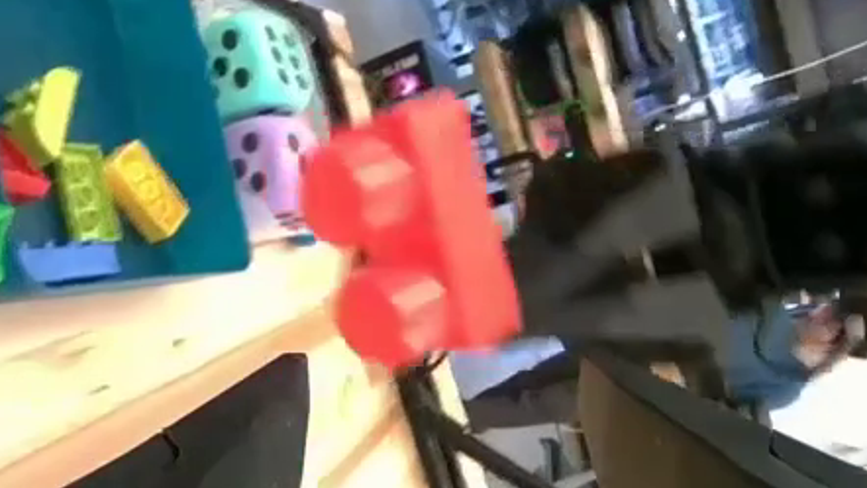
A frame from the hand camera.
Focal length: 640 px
Operator: Which is the shorter reach from the fingertips, the purple die at column 271, row 159 or the brick at column 403, row 265?
(A) the purple die
(B) the brick
Robot: B
